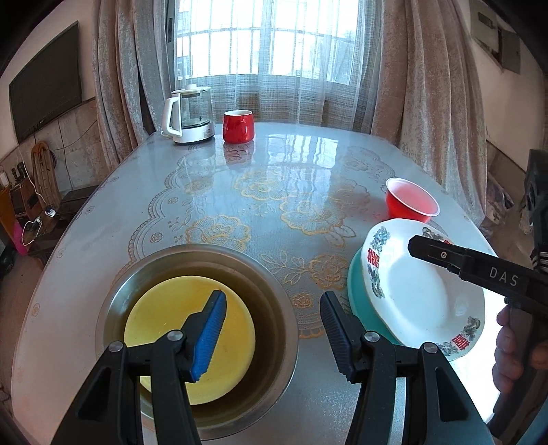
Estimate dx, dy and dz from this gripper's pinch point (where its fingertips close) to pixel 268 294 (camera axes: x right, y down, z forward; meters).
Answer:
(-0.004, 0.012, 0.043)

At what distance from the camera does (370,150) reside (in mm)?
598

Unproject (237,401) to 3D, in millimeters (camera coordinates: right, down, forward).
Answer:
(-25, 116, 116)

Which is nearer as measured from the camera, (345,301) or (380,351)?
(380,351)

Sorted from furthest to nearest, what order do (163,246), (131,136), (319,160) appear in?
(131,136)
(319,160)
(163,246)

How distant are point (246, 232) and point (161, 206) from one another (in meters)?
0.166

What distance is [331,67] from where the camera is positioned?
0.753 meters

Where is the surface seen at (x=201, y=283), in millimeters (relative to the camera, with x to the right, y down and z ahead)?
(-65, 40, 181)

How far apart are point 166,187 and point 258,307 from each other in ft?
1.060

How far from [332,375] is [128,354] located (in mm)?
174

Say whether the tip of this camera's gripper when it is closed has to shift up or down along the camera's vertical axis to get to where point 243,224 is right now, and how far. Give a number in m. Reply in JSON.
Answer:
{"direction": "up", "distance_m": 0.056}

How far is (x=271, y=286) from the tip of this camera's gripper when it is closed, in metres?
0.043

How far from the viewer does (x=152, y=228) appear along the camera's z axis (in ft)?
0.944

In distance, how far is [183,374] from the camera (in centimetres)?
6.0

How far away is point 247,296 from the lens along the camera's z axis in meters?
0.186

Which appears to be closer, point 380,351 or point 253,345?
point 380,351

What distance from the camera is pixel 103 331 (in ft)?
0.407

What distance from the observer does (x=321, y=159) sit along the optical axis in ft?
1.623

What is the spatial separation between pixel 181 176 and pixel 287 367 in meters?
0.408

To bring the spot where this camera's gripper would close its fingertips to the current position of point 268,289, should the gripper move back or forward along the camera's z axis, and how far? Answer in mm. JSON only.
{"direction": "forward", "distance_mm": 44}

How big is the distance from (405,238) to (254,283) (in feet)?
0.685

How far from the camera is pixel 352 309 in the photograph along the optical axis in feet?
0.661

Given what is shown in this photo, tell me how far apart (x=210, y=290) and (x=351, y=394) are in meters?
0.167

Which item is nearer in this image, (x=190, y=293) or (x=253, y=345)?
(x=253, y=345)

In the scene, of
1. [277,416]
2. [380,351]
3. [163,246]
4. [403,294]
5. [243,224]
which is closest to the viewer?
[380,351]

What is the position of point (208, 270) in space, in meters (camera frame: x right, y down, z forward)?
(-0.064, 0.032, 0.200)

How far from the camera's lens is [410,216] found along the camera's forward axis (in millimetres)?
292
